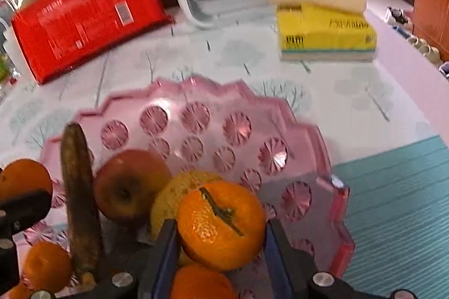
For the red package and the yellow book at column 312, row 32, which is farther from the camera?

the red package

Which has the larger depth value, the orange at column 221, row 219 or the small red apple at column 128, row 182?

the small red apple

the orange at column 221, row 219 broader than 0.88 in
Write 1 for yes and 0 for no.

1

